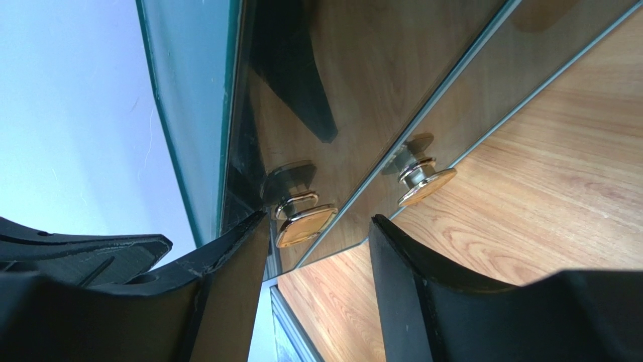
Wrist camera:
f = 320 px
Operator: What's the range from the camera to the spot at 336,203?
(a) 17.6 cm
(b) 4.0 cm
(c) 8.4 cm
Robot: (a)
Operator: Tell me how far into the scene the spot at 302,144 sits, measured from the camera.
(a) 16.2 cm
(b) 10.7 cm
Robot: (b)
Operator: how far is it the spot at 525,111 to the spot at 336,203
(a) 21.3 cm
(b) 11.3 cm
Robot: (b)
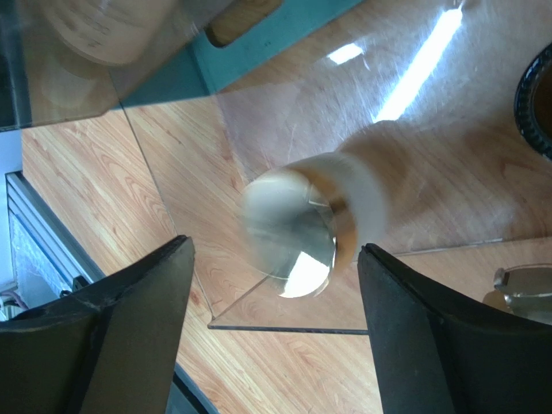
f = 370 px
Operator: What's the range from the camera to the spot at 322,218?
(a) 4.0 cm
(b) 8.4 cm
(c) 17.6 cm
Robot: (c)
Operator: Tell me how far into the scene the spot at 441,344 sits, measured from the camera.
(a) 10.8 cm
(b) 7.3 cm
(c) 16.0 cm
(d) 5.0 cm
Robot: (b)
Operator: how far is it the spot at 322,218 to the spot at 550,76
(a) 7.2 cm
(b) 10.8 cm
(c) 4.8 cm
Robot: (b)
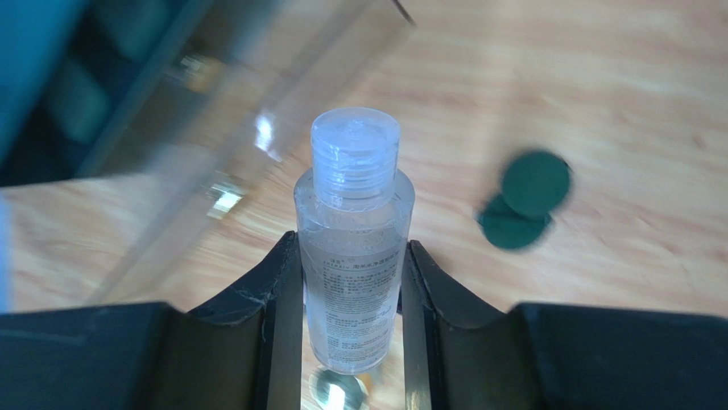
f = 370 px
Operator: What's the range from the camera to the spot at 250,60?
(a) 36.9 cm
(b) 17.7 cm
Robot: (a)
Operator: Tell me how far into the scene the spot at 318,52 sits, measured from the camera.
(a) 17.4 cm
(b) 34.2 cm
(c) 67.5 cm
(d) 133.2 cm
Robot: (b)
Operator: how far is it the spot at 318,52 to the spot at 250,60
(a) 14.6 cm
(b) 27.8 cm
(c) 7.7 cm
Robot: (c)
